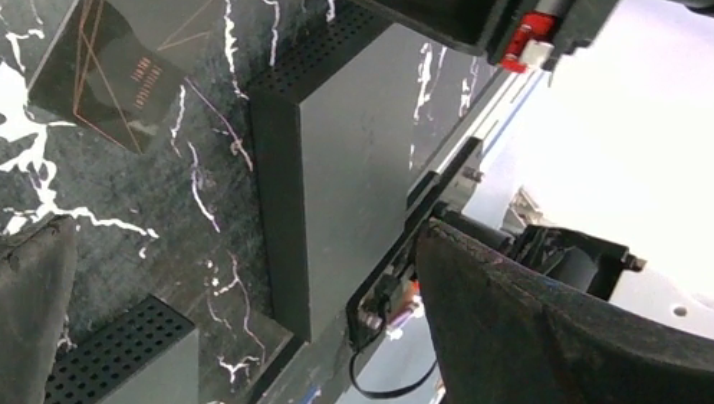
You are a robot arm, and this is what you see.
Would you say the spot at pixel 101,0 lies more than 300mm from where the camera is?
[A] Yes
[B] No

[B] No

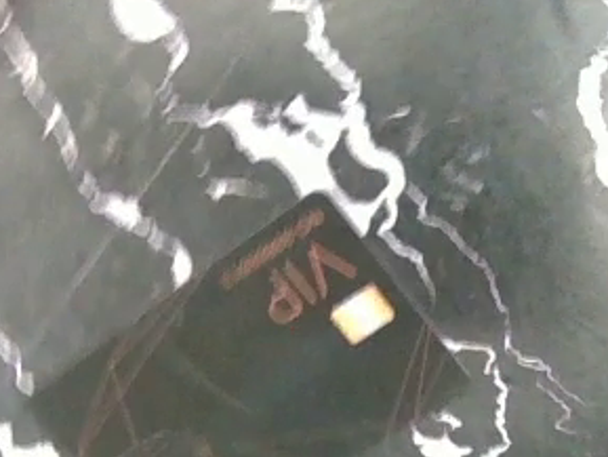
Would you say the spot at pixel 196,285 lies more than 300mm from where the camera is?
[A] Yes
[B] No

[B] No

